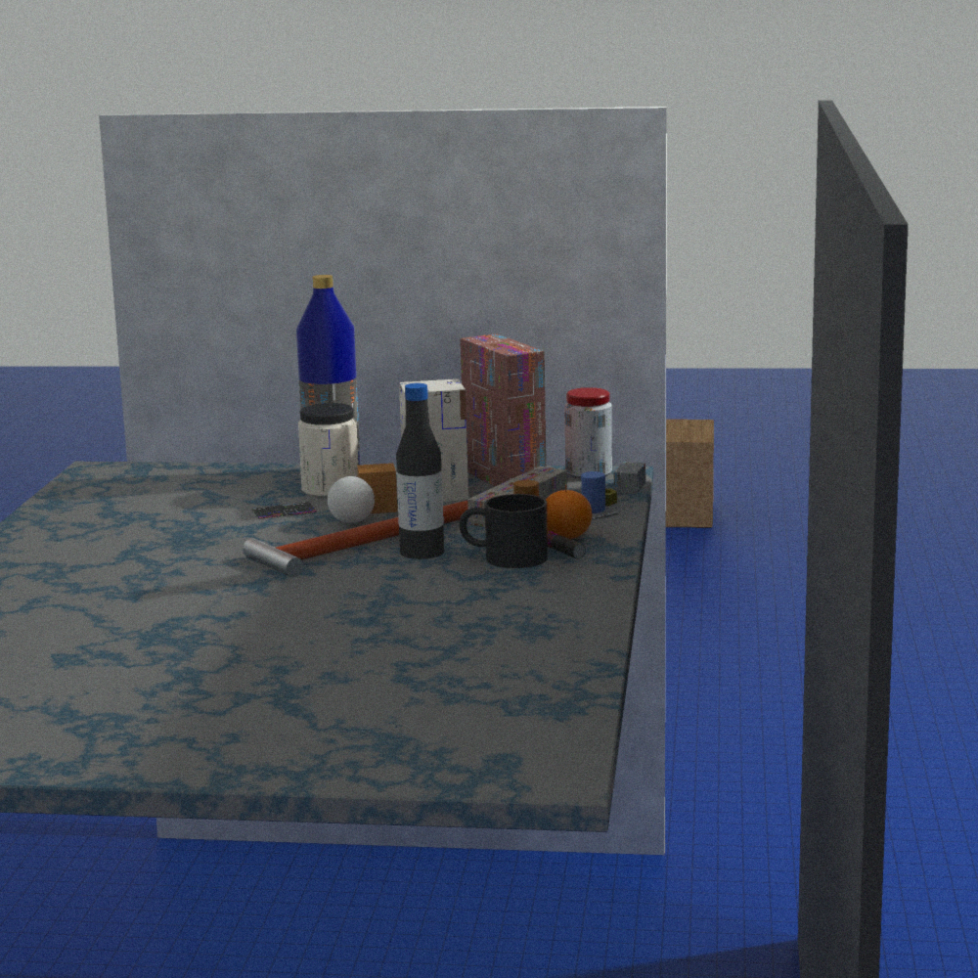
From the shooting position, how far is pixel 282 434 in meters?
3.30

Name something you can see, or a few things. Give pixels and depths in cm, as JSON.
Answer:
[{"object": "box", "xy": [503, 407], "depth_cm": 277.4}, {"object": "hammer", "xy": [332, 542], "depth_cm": 254.0}]

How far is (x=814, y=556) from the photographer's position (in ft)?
8.95

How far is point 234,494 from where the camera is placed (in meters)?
2.84

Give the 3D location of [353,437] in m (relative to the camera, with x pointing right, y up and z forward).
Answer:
(-0.201, 0.076, 2.798)

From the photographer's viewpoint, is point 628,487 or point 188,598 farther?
point 628,487

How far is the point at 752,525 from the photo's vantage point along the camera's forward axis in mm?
5314

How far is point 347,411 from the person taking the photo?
278.7 cm

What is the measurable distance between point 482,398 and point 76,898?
1.23 m

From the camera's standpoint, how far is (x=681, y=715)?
4.05 m

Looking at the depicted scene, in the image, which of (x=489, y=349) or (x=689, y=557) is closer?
(x=489, y=349)

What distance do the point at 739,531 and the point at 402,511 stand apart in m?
2.87

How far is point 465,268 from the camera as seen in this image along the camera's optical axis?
3173 millimetres

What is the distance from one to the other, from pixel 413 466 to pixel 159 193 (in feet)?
3.19

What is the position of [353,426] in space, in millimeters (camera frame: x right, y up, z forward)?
(-201, 92, 2795)

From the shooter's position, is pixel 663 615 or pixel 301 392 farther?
pixel 663 615

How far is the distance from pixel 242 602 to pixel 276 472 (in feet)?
1.96

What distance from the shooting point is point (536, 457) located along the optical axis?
2805 millimetres
